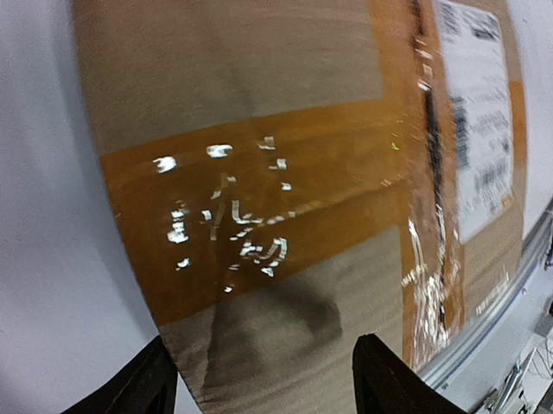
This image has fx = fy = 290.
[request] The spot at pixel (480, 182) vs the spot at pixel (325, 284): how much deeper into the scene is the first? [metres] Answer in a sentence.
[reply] From the viewpoint, the spot at pixel (480, 182) is farther than the spot at pixel (325, 284) by approximately 0.035 m.
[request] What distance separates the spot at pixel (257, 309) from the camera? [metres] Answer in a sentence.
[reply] The estimated depth of the spot at pixel (257, 309) from the camera is 0.093 m.
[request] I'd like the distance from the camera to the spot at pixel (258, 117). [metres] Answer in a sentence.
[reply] The depth of the spot at pixel (258, 117) is 0.083 m.
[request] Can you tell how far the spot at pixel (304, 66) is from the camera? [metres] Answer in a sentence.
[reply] Seen from the camera, the spot at pixel (304, 66) lies at a depth of 0.085 m.
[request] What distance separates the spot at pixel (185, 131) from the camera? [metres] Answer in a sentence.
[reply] The depth at the spot at pixel (185, 131) is 0.076 m.
